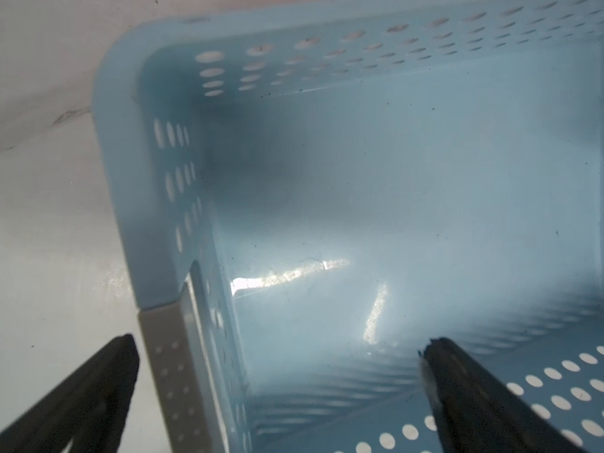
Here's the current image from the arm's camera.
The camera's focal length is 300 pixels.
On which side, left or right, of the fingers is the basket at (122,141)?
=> Left.
